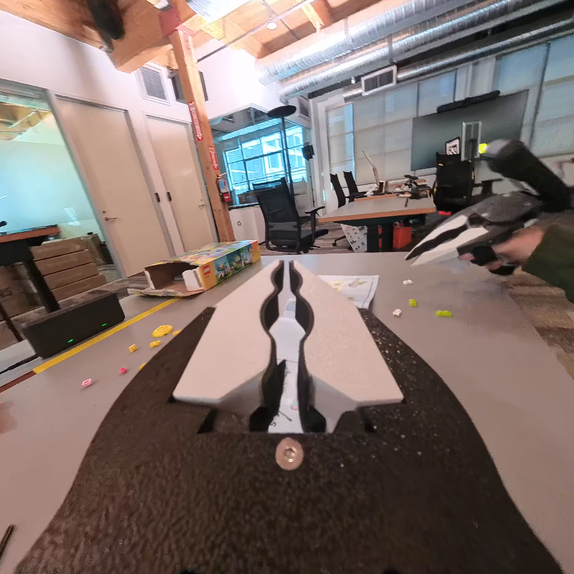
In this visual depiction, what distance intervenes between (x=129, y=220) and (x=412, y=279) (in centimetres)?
446.8

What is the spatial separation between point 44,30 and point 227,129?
2715mm

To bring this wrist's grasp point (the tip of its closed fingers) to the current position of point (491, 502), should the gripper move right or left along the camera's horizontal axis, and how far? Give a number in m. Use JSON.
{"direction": "right", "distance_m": 0.039}

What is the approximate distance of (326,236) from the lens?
4577 mm

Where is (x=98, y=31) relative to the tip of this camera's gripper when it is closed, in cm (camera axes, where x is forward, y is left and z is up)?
(303.8, 249.7, 337.3)

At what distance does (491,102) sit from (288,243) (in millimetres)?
4899

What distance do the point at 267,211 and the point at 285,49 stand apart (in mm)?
3527

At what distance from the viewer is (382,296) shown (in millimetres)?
398

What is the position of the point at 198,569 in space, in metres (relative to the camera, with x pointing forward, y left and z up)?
(0.037, 0.014, -0.043)

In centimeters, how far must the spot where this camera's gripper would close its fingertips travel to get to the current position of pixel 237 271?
52.7

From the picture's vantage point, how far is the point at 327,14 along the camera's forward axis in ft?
12.37

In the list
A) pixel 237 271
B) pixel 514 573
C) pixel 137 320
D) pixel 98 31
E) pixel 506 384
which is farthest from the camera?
pixel 98 31

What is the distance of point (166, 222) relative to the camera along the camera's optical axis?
168.95 inches

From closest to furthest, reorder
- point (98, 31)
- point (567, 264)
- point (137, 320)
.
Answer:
1. point (567, 264)
2. point (137, 320)
3. point (98, 31)

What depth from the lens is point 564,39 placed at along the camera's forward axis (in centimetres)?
414.9

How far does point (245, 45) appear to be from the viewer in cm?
399.9

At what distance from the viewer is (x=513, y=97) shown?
4064 mm

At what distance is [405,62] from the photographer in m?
4.94

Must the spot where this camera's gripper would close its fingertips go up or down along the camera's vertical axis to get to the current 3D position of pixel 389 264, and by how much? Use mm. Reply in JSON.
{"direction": "up", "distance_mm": 36}

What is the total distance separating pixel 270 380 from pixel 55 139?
4465 millimetres

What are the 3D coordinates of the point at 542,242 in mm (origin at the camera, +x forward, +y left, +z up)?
(313, -332, 58)

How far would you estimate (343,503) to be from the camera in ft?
0.14

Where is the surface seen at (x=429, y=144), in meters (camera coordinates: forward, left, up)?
(4.716, -2.795, 2.795)

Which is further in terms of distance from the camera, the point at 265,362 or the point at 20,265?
the point at 20,265

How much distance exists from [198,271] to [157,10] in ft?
14.18

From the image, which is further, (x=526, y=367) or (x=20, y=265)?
(x=20, y=265)
